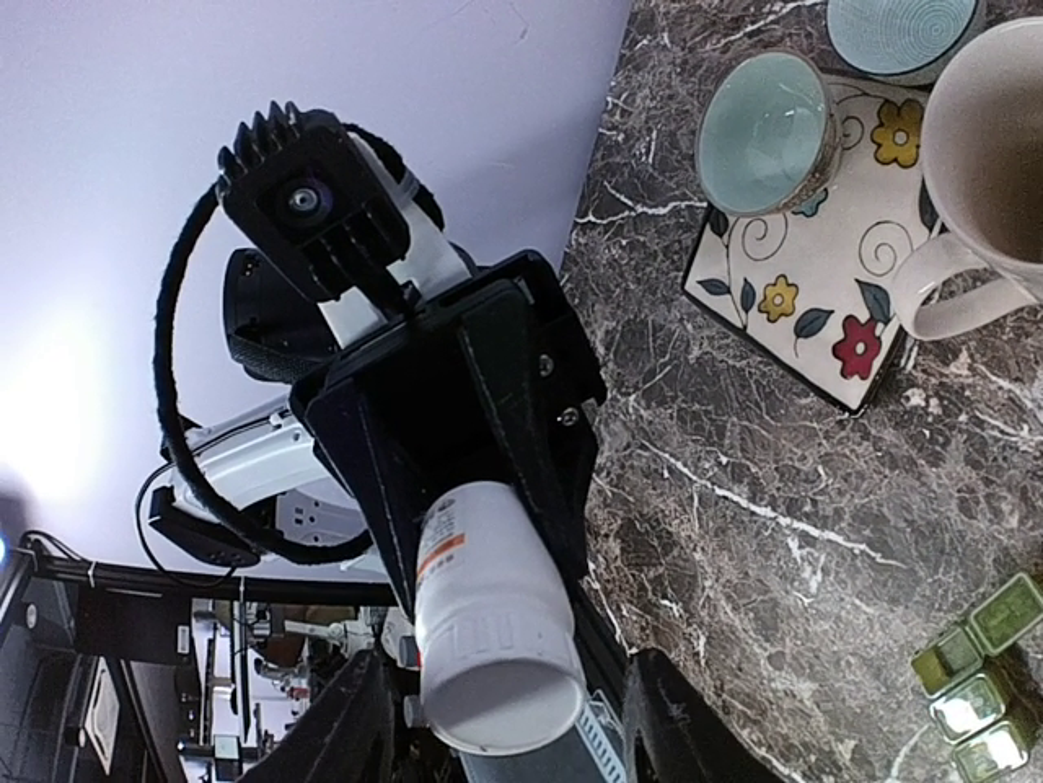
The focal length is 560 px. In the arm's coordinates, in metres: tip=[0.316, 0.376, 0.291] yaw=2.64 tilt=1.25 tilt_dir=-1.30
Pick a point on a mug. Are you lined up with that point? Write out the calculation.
Mug: at (983, 240)
Spot straight below the gripper: (508, 676)
Error right in the picture ≈ 0.060 m
Error up in the picture ≈ 0.111 m
Picture right, in the arm's axes = (cos(yaw), sin(yaw)) = (cos(2.64), sin(2.64)) = (-0.877, 0.481)
Picture up, in the arm's axes = (-sin(yaw), cos(yaw)) = (-0.481, -0.877)
Move = error right * picture right + error up * picture up = 0.060 * (-0.877, 0.481) + 0.111 * (-0.481, -0.877) = (-0.106, -0.068) m
New position = tip + move = (0.316, 0.376) + (-0.106, -0.068) = (0.210, 0.308) m
Length of the move = sqrt((-0.106)^2 + (-0.068)^2) = 0.126 m
Lined up (within 0.02 m)? 0.126 >= 0.02, so no
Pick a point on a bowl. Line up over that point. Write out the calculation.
Bowl: at (770, 137)
Spot straight below the gripper: (508, 676)
Error right in the picture ≈ -0.066 m, ignoring height (the point only appears right of the landing spot because of the viewpoint)
Error up in the picture ≈ 0.288 m
Picture right, in the arm's axes = (cos(yaw), sin(yaw)) = (cos(2.64), sin(2.64)) = (-0.877, 0.481)
Picture up, in the arm's axes = (-sin(yaw), cos(yaw)) = (-0.481, -0.877)
Move = error right * picture right + error up * picture up = -0.066 * (-0.877, 0.481) + 0.288 * (-0.481, -0.877) = (-0.081, -0.284) m
New position = tip + move = (0.316, 0.376) + (-0.081, -0.284) = (0.235, 0.092) m
Length of the move = sqrt((-0.081)^2 + (-0.284)^2) = 0.295 m
Lined up before the move (within 0.02 m)? 0.295 >= 0.02, so no
